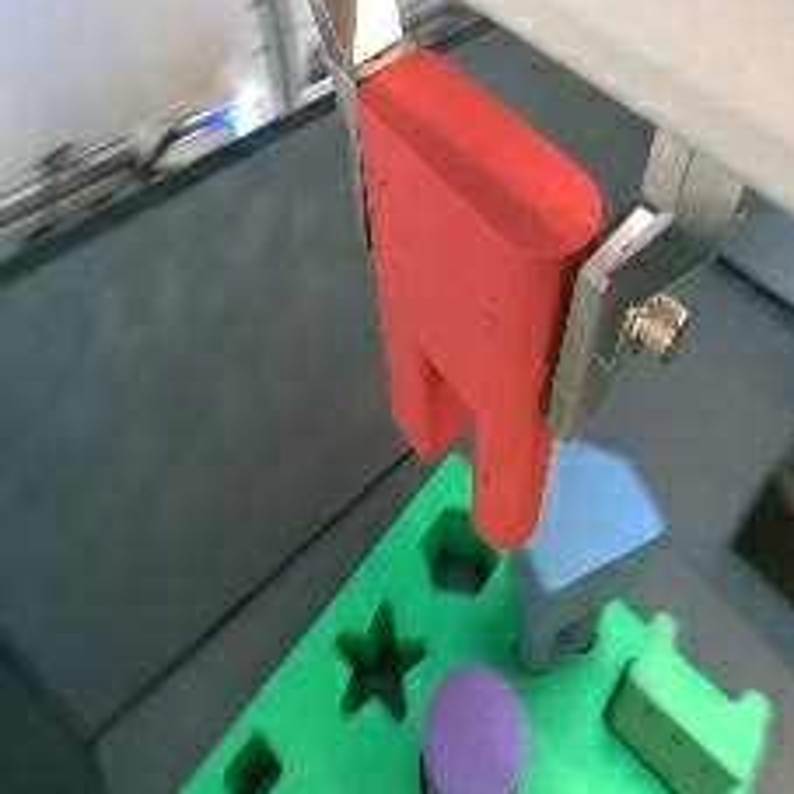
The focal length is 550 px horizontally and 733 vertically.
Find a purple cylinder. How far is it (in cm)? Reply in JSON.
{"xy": [477, 729], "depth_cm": 25.9}
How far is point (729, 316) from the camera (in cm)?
54.1
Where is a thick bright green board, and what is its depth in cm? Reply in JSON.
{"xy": [313, 757], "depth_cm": 30.0}
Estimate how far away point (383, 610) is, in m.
0.348
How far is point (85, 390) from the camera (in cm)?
34.3
